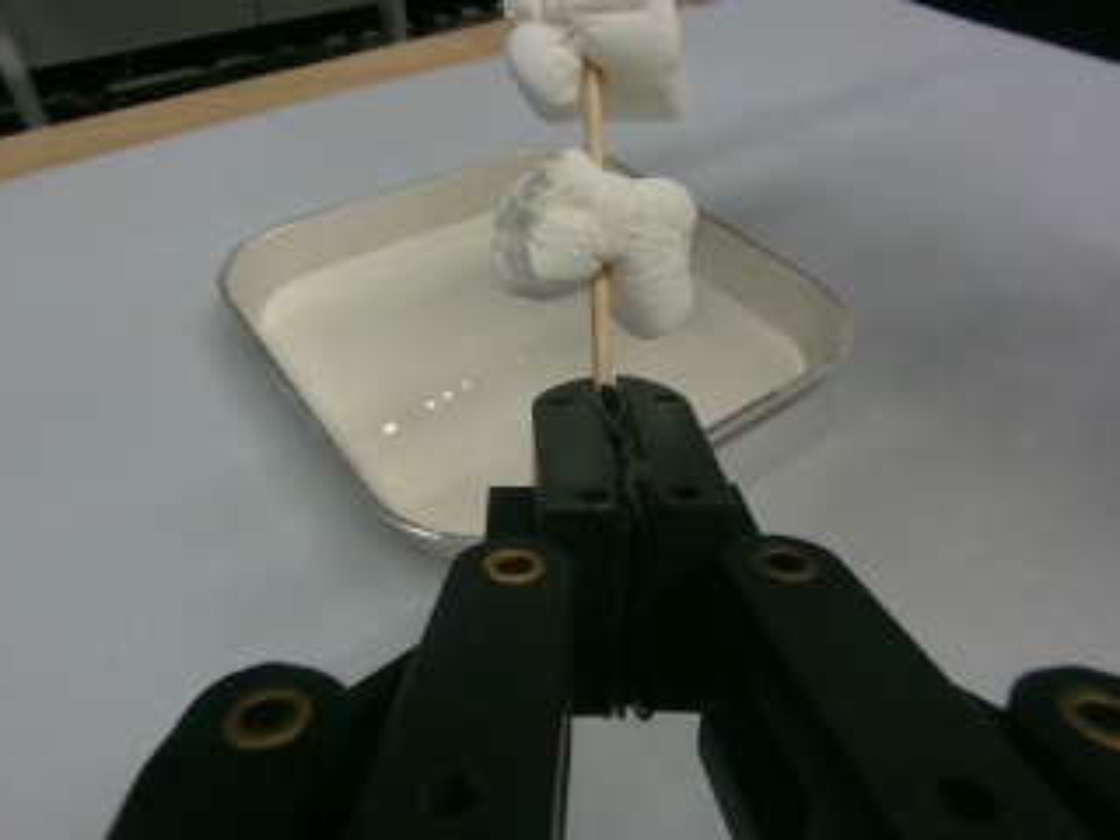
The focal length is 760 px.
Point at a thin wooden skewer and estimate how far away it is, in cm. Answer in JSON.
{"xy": [589, 68], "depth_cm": 16.1}
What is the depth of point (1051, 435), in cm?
21.2
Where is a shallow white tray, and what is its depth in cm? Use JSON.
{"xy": [414, 358], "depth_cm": 22.9}
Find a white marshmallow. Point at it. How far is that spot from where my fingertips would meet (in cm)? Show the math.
Where the fingertips would meet: pixel (601, 464), depth ≈ 11.2 cm
White marshmallow: pixel (617, 33), depth ≈ 15.3 cm
Forward = object depth - fingertip depth = 15.3 - 11.2 = 4.1 cm
Right of the fingertips ≈ 0.7 cm
Down from the fingertips ≈ -8.5 cm
Distance = sqrt(forward^2 + right^2 + down^2) = sqrt(4.1^2 + 0.7^2 + (-8.5)^2) = 9.5 cm
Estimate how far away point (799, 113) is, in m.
0.360
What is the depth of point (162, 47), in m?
1.534
